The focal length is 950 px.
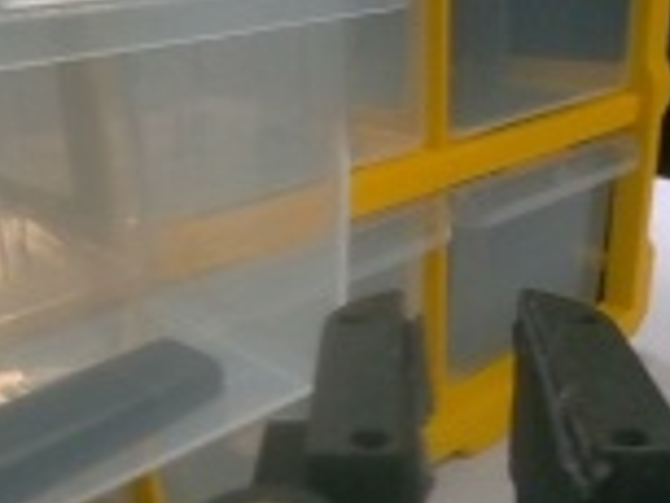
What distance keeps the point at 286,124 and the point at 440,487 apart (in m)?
0.21

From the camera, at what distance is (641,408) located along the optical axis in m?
0.08

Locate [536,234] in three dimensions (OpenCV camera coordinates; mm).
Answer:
(80, -7, 375)

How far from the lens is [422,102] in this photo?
30.4cm

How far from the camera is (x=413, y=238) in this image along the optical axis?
0.30m

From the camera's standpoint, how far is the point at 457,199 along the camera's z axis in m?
0.32

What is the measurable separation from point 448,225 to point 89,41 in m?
0.21

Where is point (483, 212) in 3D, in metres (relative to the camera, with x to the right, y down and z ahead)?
(0.051, -0.013, 0.325)

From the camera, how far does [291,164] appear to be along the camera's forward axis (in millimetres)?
168

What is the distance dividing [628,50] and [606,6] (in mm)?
27

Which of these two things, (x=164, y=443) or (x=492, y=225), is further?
(x=492, y=225)

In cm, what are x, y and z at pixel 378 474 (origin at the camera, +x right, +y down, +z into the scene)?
(0.4, 1.9, 7.8)

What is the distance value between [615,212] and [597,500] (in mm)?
351

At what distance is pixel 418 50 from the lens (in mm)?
296

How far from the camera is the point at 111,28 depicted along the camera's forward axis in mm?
111

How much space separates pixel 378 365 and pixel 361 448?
16 millimetres

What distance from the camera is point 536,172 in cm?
34.7

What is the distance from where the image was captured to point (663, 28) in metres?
0.38

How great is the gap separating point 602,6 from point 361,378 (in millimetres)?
305
